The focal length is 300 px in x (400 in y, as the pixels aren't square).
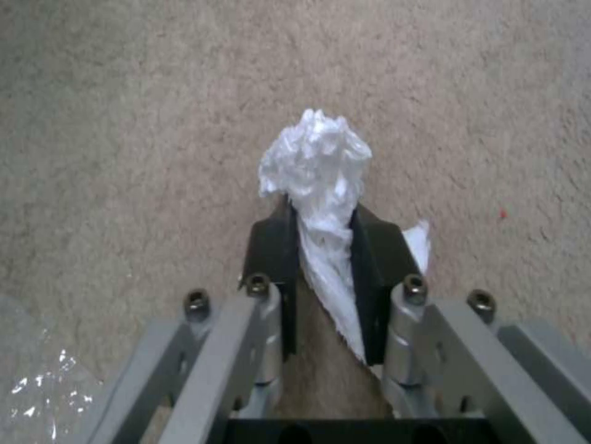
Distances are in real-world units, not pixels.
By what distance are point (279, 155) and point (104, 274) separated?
3.58 inches

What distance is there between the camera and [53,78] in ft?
0.501

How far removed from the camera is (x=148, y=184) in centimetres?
14.8

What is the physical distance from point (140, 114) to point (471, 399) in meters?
0.165

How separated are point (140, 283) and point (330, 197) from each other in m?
0.092

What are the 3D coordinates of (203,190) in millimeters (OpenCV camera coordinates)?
(-46, -11, 150)

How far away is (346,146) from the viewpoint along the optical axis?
0.390ft

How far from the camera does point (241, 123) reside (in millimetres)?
153

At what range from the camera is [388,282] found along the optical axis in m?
0.089

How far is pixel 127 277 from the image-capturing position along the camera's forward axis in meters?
0.137

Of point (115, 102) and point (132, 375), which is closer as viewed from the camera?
point (132, 375)

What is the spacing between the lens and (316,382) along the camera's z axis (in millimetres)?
135

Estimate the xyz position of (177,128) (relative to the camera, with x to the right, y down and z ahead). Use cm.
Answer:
(-6.1, -3.5, 15.4)

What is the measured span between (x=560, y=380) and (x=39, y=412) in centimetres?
17.2

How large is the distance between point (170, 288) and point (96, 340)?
0.034 metres

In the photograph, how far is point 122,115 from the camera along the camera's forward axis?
0.504 ft

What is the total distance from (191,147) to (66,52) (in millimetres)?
77

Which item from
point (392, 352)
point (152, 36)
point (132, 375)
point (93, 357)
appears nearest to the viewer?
point (132, 375)

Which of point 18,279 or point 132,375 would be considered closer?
point 132,375

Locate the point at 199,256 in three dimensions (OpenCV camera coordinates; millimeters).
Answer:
(-46, 13, 143)

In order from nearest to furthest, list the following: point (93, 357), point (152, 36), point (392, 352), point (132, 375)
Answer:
point (132, 375) < point (392, 352) < point (93, 357) < point (152, 36)

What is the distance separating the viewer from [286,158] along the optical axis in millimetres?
120
